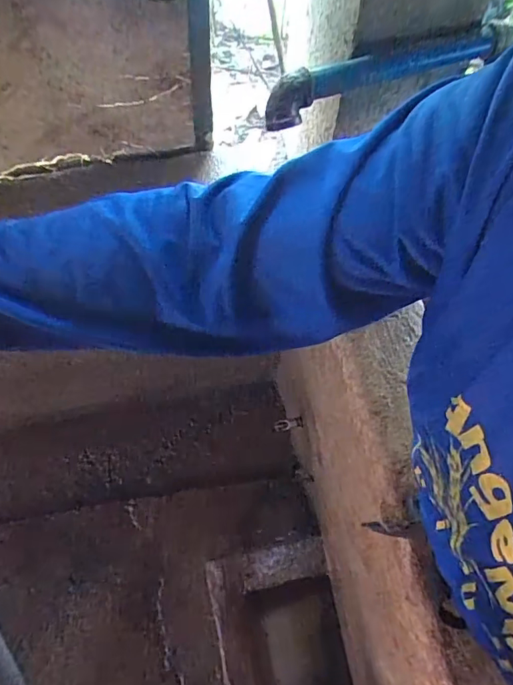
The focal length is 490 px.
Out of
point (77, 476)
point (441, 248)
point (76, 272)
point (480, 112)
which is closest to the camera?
point (480, 112)

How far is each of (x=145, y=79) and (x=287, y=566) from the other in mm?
1072

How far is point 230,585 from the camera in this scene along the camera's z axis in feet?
3.784

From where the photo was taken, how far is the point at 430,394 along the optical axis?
1.127 feet

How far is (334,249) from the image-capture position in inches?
10.90

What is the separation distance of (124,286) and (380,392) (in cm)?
34.3

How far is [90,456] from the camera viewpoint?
141.6 centimetres

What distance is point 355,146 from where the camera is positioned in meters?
0.269

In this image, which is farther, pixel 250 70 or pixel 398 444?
pixel 250 70

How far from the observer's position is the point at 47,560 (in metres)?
1.256

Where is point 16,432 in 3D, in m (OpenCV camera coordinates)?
(-0.721, 0.269, 1.467)

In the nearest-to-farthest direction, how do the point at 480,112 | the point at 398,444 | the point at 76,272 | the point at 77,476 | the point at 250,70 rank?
the point at 480,112, the point at 76,272, the point at 398,444, the point at 77,476, the point at 250,70

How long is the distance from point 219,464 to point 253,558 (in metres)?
0.332

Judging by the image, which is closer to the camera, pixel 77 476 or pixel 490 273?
pixel 490 273

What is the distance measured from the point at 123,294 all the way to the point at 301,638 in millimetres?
1242

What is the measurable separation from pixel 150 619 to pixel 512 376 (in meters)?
1.309

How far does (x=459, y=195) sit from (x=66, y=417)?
137.2cm

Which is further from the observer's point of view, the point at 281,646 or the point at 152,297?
the point at 281,646

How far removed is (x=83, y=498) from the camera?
138.2cm

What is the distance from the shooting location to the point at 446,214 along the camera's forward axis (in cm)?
24.2

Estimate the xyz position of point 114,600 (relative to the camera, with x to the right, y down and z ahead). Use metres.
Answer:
(-0.372, 0.672, 1.272)

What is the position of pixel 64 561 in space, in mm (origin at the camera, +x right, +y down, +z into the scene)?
(-498, 568, 1266)

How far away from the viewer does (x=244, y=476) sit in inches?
57.88
